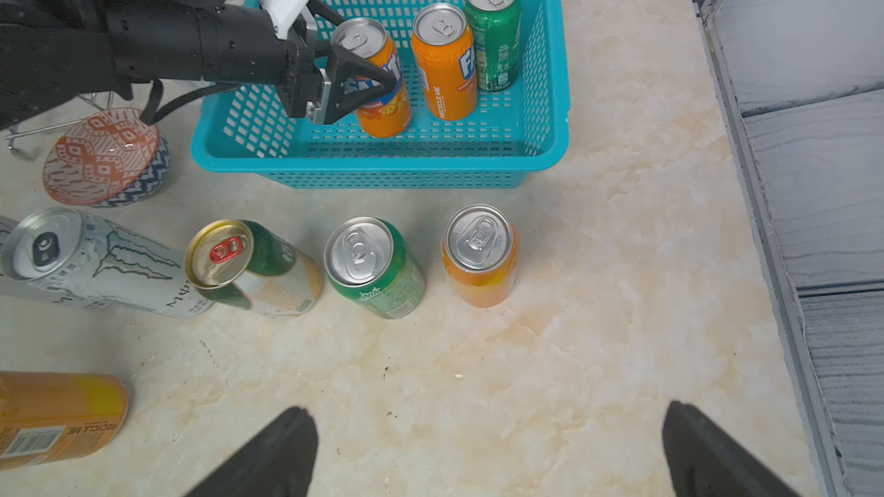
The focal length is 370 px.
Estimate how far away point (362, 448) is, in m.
0.330
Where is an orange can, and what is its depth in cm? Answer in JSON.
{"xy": [441, 39], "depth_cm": 35.7}
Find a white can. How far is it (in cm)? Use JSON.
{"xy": [70, 251], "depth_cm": 25.6}
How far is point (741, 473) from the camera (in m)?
0.068
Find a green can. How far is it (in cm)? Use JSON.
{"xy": [493, 7], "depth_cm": 37.5}
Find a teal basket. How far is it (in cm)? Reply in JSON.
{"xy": [504, 121], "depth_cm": 45.7}
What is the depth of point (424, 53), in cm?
36.4
